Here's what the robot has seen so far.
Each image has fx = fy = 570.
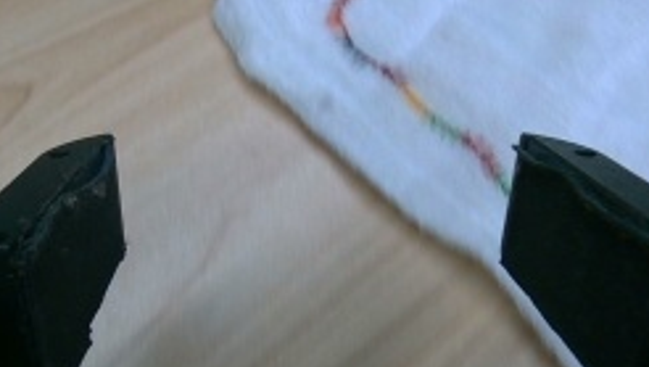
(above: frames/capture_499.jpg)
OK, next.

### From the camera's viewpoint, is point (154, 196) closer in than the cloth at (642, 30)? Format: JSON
{"result": true}

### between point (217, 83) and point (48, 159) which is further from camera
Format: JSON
{"result": "point (217, 83)"}

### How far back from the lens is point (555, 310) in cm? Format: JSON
{"result_cm": 9.2}

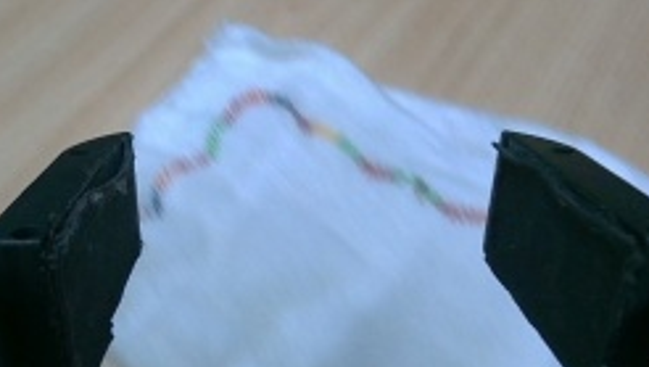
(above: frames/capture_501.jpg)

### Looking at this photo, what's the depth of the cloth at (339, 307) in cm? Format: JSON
{"result_cm": 18.0}

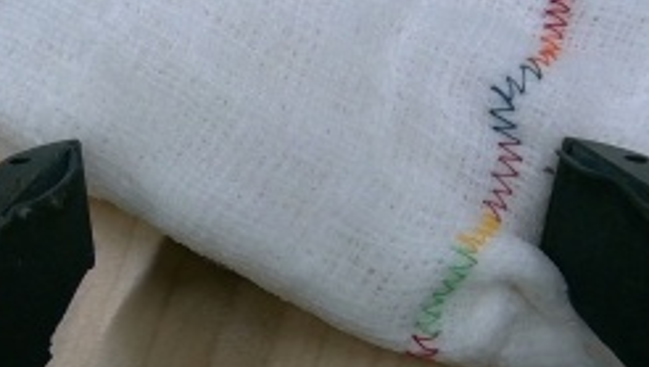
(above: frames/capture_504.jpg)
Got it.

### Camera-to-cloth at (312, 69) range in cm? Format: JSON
{"result_cm": 8.7}

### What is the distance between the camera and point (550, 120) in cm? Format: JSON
{"result_cm": 9.0}

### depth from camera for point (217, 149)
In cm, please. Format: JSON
{"result_cm": 8.4}

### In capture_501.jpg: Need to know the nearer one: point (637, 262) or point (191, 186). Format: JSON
{"result": "point (637, 262)"}

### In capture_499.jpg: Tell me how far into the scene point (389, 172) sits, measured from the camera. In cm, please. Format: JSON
{"result_cm": 14.2}

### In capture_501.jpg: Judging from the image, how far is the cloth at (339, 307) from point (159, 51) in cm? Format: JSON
{"result_cm": 13.6}

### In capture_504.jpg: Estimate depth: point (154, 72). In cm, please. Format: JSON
{"result_cm": 8.7}

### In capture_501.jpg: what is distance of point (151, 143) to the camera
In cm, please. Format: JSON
{"result_cm": 21.5}

